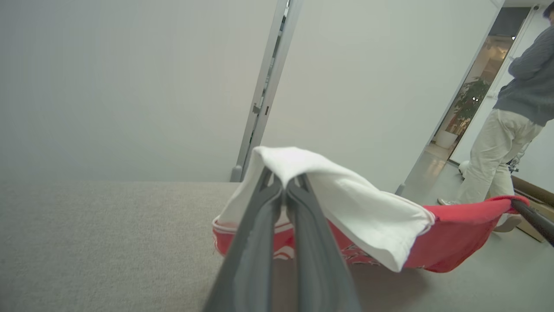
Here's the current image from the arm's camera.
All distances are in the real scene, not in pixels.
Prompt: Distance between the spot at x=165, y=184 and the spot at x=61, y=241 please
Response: 187 millimeters

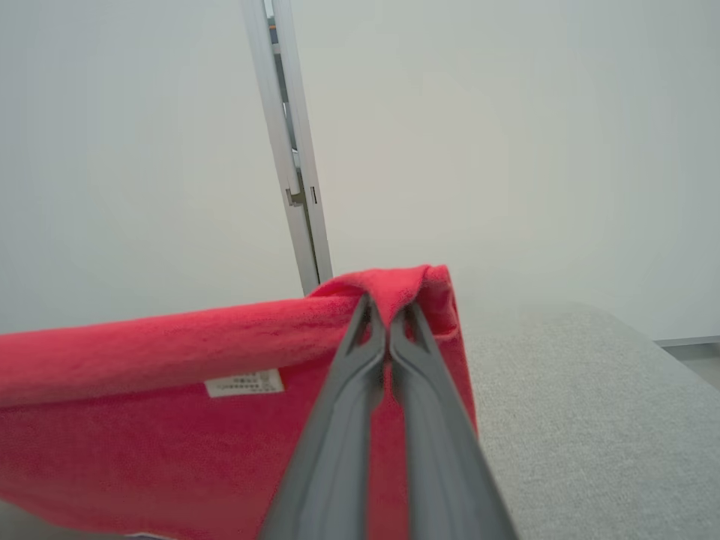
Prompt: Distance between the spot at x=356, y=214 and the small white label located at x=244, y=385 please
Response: 649 millimeters

